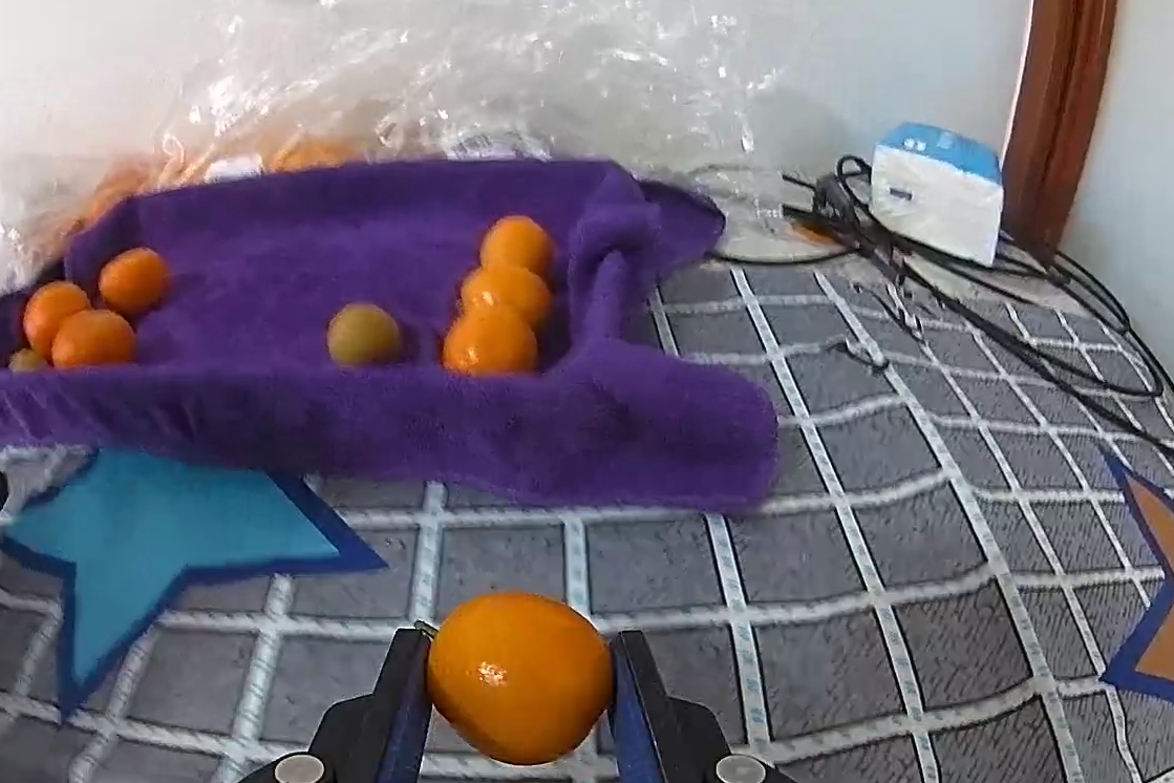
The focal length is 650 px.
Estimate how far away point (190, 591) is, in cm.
18.0
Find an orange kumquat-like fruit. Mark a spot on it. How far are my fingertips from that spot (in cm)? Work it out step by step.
Where the fingertips would meet: at (525, 661), depth ≈ 12.9 cm
Orange kumquat-like fruit: at (520, 690), depth ≈ 10.2 cm
Ahead = object depth − fingertip depth = 10.2 − 12.9 = -2.7 cm
Right of the fingertips ≈ -0.1 cm
Down from the fingertips ≈ -0.3 cm
Straight-line distance = √(ahead² + right² + down²) = √((-2.7)² + (-0.1)² + (-0.3)²) = 2.7 cm
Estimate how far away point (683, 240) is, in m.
0.31
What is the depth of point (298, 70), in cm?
38.0
